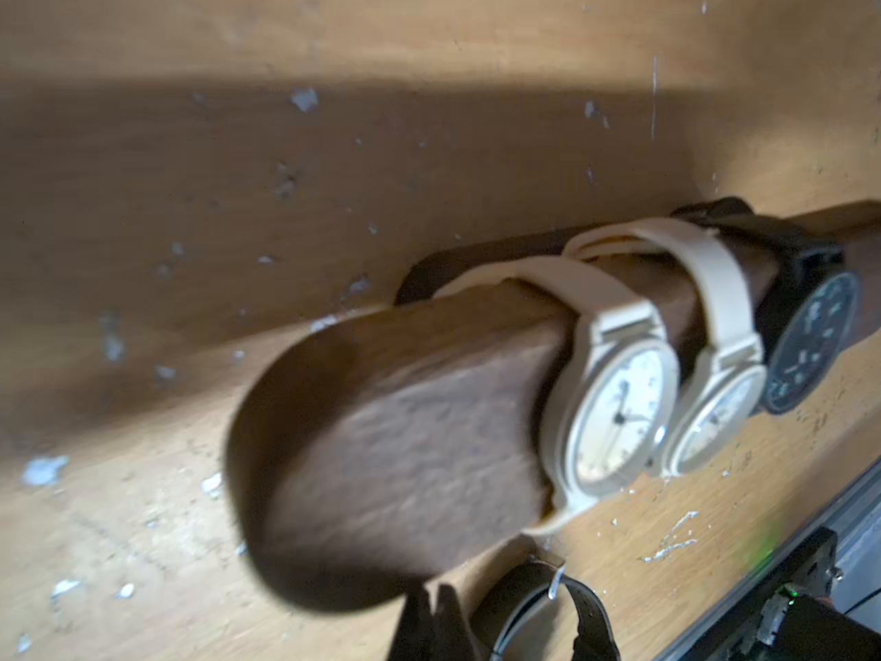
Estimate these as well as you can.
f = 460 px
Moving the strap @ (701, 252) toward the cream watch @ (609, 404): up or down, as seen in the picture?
down
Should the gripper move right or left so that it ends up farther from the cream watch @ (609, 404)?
left
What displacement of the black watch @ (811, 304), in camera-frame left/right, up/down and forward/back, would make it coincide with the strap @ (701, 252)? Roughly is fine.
4cm left, 1cm up, 1cm back
